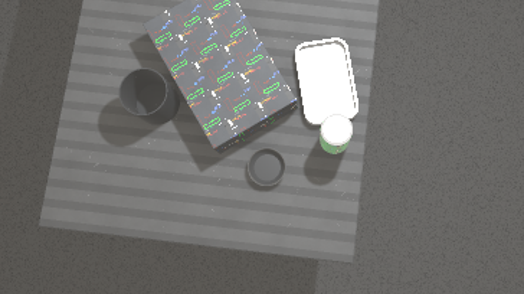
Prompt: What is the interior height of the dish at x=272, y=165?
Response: roughly 1.8 centimeters

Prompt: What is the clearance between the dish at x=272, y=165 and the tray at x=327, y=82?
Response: roughly 7.7 centimeters

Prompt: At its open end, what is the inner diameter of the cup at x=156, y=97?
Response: roughly 7.8 centimeters

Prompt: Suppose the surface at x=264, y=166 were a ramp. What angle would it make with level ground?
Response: roughly 1°

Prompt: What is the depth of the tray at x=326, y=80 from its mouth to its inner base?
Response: roughly 2.2 centimeters

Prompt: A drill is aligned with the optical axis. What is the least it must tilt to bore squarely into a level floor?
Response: roughly 8°

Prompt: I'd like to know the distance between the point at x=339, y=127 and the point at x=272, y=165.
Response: roughly 18.2 centimeters

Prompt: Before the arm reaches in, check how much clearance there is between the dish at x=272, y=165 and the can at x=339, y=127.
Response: roughly 7.1 centimeters

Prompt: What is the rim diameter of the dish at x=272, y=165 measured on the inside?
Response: roughly 6.6 centimeters

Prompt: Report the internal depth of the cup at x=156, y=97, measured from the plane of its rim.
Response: roughly 10.6 centimeters

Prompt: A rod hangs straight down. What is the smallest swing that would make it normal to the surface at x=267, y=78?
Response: roughly 0°

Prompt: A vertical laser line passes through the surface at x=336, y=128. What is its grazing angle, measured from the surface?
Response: roughly 90°

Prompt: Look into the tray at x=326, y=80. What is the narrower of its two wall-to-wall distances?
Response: roughly 8.9 centimeters

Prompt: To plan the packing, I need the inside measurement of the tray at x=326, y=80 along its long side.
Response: roughly 14.3 centimeters

